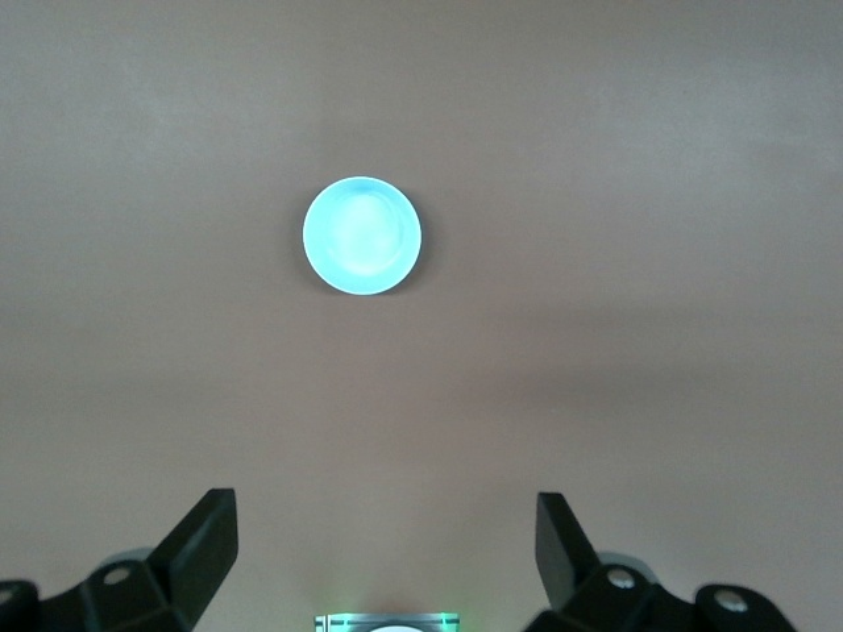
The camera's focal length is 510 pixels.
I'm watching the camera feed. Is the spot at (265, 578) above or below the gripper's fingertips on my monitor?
below
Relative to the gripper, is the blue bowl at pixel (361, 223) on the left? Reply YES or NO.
YES
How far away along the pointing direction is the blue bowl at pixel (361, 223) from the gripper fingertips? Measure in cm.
roughly 41.3 centimeters
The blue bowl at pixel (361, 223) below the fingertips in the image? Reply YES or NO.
NO
